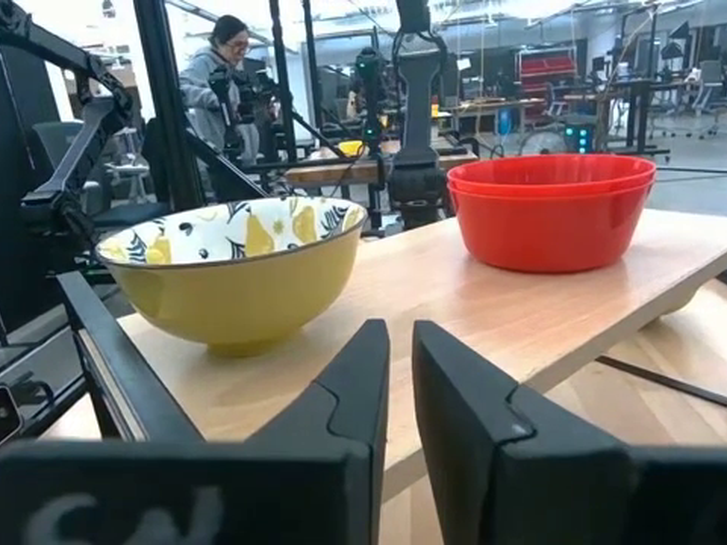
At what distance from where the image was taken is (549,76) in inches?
149.38

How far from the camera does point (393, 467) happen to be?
146mm

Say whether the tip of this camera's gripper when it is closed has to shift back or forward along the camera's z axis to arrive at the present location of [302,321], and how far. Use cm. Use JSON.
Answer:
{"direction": "forward", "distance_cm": 9.5}

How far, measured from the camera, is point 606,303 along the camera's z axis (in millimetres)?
237

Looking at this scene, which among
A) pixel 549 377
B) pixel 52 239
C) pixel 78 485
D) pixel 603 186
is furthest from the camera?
pixel 52 239

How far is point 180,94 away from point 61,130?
2.138 metres

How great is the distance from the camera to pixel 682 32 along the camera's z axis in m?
3.661

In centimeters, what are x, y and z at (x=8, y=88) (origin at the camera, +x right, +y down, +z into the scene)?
(-173.5, -89.9, 235.0)

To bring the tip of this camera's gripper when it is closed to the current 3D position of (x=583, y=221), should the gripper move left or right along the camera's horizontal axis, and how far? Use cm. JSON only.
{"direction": "right", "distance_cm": 10.7}

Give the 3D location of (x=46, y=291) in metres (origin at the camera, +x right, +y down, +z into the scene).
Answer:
(-1.689, 0.100, 2.572)

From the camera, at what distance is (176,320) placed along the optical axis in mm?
190

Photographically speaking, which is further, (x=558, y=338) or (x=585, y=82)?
(x=585, y=82)

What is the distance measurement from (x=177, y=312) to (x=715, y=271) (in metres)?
0.285

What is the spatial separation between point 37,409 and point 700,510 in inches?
21.84

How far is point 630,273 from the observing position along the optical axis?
27.0 centimetres

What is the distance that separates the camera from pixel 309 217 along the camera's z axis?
0.862 feet

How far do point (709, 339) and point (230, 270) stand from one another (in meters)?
0.486

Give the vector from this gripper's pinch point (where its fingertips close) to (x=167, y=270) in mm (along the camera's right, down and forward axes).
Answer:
(-77, -19, 61)

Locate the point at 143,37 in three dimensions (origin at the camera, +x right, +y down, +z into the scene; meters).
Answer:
(-0.311, -0.332, 0.684)

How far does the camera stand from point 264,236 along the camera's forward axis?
268 millimetres

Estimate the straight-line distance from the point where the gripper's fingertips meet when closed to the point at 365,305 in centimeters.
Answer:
15.6

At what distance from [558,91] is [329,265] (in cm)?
417.6

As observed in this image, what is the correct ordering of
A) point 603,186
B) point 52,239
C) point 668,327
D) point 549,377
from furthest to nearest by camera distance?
point 52,239 > point 668,327 > point 603,186 > point 549,377

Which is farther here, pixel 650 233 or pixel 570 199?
pixel 650 233

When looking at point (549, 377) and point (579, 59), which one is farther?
point (579, 59)

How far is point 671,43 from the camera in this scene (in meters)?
3.684

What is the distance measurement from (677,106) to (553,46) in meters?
1.070
